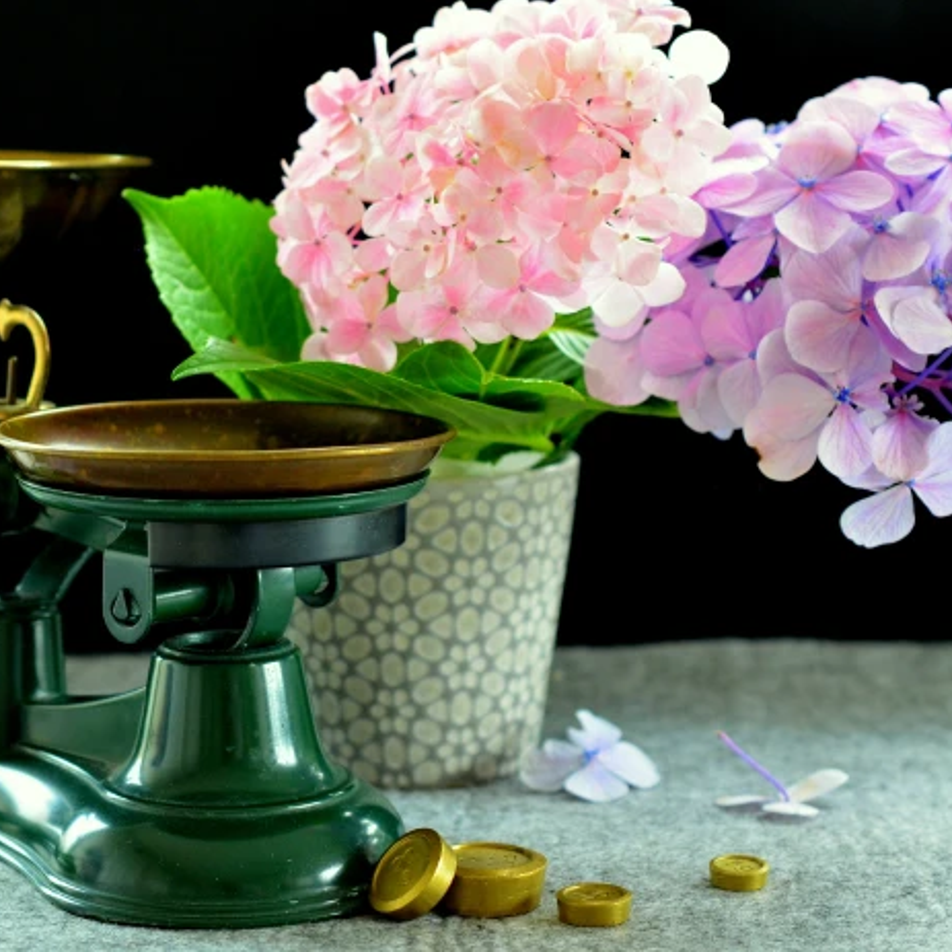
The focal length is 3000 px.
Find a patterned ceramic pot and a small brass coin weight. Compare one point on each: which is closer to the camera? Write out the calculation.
Patterned ceramic pot: at (445, 632), depth ≈ 108.9 cm
Small brass coin weight: at (494, 881), depth ≈ 95.6 cm
Compare the depths: 95.6 < 108.9
Answer: small brass coin weight
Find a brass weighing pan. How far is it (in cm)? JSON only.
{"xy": [223, 449], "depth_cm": 101.4}
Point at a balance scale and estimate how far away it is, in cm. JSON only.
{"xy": [21, 529], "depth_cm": 103.6}
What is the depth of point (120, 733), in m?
1.00
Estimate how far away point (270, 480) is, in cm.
92.9
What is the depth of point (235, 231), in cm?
108.2
